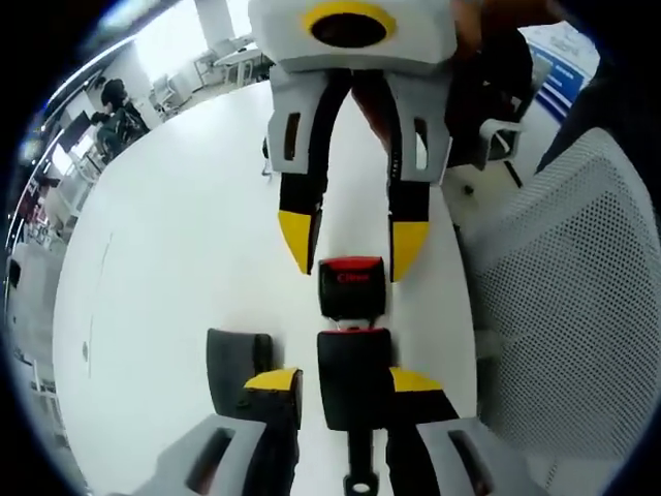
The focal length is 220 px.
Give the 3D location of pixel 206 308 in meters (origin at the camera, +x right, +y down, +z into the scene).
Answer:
(-0.136, 0.049, 0.195)

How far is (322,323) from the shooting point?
0.182 meters

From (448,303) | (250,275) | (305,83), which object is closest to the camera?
(305,83)

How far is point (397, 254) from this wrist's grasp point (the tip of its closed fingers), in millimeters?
74

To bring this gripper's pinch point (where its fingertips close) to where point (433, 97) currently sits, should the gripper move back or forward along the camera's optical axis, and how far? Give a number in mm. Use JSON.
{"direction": "back", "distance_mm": 33}

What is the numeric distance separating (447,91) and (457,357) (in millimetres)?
197

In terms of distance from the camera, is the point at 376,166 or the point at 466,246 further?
the point at 376,166

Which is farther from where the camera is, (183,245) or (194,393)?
(183,245)

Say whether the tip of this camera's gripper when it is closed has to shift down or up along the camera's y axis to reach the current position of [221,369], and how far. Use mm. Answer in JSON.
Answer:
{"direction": "down", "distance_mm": 28}

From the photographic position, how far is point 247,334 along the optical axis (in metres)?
0.154

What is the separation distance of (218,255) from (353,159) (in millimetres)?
202

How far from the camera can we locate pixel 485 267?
0.561 ft

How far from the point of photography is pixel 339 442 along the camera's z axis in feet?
0.451

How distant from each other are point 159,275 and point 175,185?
6.69 inches

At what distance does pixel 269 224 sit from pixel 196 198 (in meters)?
0.142

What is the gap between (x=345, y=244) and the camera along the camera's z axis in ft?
0.690

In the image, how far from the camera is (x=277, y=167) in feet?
0.399

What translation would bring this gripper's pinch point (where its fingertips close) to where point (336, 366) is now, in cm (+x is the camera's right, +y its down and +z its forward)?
(-0.4, 1.5, 2.5)

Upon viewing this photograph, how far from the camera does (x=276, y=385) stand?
0.274 ft

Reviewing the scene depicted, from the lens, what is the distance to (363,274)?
164 mm

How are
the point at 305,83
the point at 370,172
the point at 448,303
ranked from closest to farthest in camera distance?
the point at 305,83
the point at 448,303
the point at 370,172

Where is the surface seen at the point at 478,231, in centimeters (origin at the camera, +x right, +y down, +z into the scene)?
(14.1, -2.9, 18.4)

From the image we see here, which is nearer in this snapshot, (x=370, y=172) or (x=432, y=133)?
(x=432, y=133)

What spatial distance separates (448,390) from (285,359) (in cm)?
14.6

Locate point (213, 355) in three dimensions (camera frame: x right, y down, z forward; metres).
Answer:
(-0.101, 0.077, 0.146)

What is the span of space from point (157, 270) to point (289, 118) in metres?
0.259

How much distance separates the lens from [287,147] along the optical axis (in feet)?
0.381
